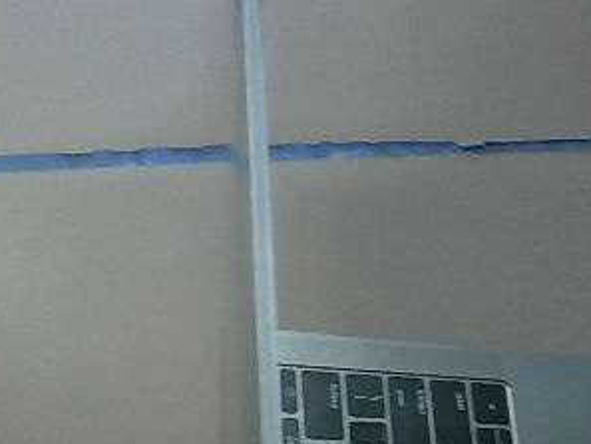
- Say whether the spot at pixel (90, 156) is located less than 20 centimetres from the camera that shot this. Return a boolean.
= false
- Depth to the spot at pixel (188, 413), please. Use cm.
= 41.3
- From the viewpoint of this shot, is the spot at pixel (588, 335) under 20 centimetres away? Return a boolean.
= false
- Camera-to-spot at pixel (307, 146) range in cm?
= 47.0
- I want to know how far the spot at pixel (84, 231) is from the camera. Use cm.
= 45.1
- For this image, is the spot at pixel (590, 247) less than 60 centimetres away from the camera? Return a boolean.
= true
